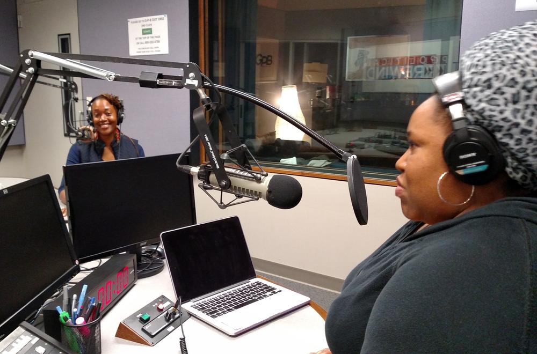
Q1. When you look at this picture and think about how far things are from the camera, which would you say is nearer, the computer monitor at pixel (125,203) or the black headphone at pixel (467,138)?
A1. black headphone

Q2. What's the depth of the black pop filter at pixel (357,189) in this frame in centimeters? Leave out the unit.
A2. 113.9

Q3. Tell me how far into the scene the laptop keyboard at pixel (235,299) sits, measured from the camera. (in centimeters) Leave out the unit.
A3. 157.6

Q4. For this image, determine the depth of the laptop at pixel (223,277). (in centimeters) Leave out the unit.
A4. 165.2

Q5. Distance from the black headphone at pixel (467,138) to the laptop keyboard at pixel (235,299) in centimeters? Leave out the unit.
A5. 81.6

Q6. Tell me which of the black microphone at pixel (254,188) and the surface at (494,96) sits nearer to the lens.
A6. surface at (494,96)

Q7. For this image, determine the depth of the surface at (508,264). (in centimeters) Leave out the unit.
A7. 95.8

